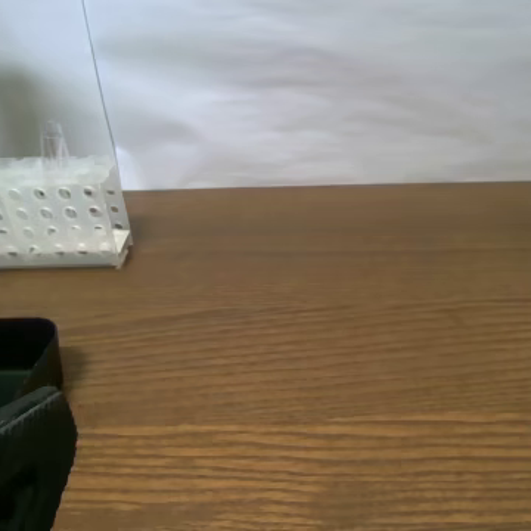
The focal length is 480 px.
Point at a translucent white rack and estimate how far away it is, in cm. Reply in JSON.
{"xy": [3, 213], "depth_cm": 44.2}
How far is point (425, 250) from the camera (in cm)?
49.0
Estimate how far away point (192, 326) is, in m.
0.392
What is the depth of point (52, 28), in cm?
53.0
